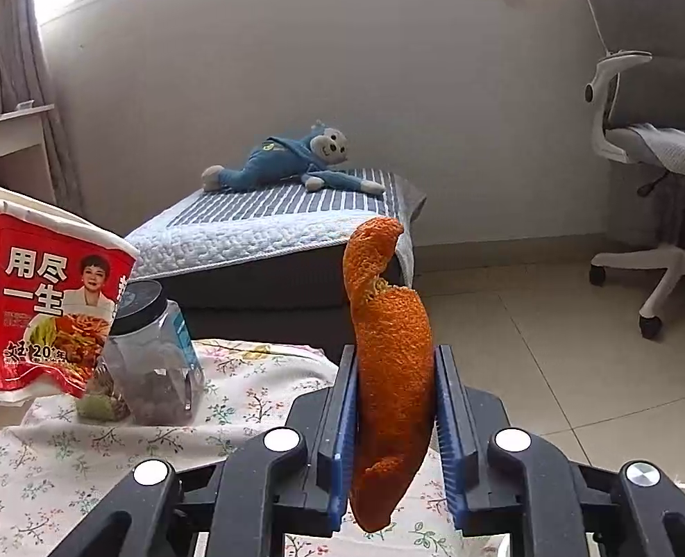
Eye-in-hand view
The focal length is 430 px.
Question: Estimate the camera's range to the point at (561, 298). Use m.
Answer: Looks like 1.11 metres.

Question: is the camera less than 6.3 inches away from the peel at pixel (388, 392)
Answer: yep

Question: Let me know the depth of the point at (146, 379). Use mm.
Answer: Approximately 453 millimetres.

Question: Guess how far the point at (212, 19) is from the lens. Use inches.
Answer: I'd say 43 inches.

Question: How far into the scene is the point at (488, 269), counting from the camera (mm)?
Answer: Close to 1340 millimetres.

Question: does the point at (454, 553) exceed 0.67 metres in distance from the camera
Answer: nope

